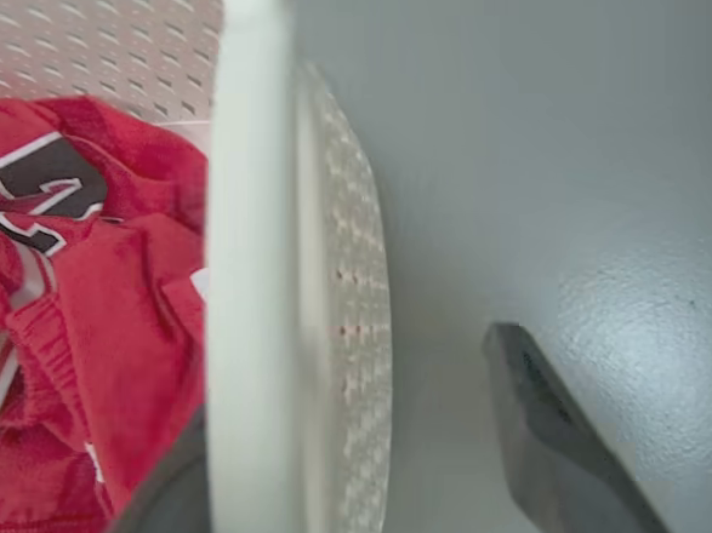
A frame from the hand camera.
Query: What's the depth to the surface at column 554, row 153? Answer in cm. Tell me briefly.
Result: It's about 22.0 cm away.
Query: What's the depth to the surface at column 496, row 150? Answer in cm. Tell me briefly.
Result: It's about 22.0 cm away.
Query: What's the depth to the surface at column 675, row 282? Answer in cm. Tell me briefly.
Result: It's about 21.0 cm away.
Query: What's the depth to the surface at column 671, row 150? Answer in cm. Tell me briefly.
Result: It's about 21.3 cm away.
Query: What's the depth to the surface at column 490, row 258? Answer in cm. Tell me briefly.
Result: It's about 21.9 cm away.
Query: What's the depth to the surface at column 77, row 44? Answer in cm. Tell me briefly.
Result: It's about 18.8 cm away.
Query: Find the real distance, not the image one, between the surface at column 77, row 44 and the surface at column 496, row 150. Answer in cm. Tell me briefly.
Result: It's about 14.5 cm.
